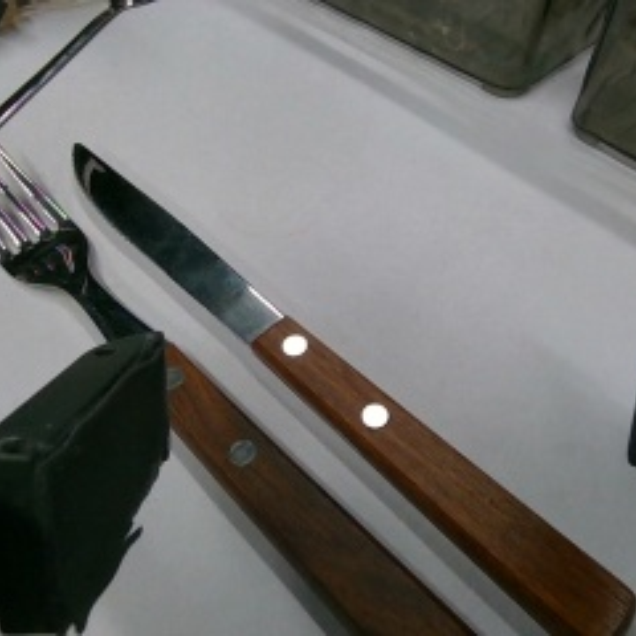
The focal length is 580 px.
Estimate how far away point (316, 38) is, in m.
0.24
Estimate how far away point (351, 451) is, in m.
0.13
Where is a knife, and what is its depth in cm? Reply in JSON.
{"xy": [573, 597], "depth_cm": 10.5}
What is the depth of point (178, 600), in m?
0.11
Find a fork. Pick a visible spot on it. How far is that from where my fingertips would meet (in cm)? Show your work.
Where the fingertips would meet: pixel (387, 351), depth ≈ 11.2 cm
Fork: pixel (35, 245), depth ≈ 17.1 cm
Forward = object depth − fingertip depth = 17.1 − 11.2 = 5.9 cm
Right of the fingertips ≈ -10.0 cm
Down from the fingertips ≈ -2.8 cm
Straight-line distance = √(forward² + right² + down²) = √(5.9² + (-10.0)² + (-2.8)²) = 11.9 cm
